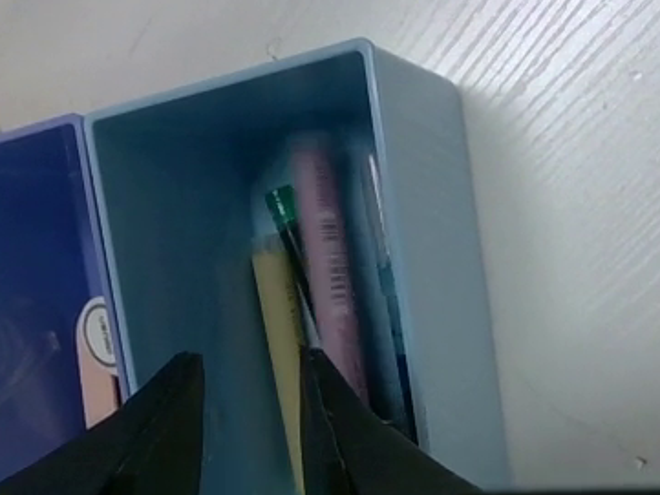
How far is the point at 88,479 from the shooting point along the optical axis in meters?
0.080

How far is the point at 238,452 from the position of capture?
0.681 feet

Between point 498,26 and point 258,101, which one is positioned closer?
point 258,101

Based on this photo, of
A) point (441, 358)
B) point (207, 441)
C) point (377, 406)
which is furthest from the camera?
point (377, 406)

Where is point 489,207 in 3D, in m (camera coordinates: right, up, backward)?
(0.044, 0.011, -0.205)

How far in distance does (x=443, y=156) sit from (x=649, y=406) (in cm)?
8.6

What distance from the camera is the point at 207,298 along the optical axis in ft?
0.663

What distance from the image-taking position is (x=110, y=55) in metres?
0.254

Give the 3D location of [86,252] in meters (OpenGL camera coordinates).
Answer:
(-0.089, -0.002, -0.260)

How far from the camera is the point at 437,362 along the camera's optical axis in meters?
0.156

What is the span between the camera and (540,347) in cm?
20.3

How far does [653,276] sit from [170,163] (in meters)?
0.129

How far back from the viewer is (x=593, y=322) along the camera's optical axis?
7.75 inches

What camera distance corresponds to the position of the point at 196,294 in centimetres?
19.8

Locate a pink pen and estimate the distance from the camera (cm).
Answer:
(337, 285), 21.0 cm

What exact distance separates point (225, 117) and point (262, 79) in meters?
0.036

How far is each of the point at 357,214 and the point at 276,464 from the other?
0.083 meters

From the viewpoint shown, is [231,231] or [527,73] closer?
[527,73]
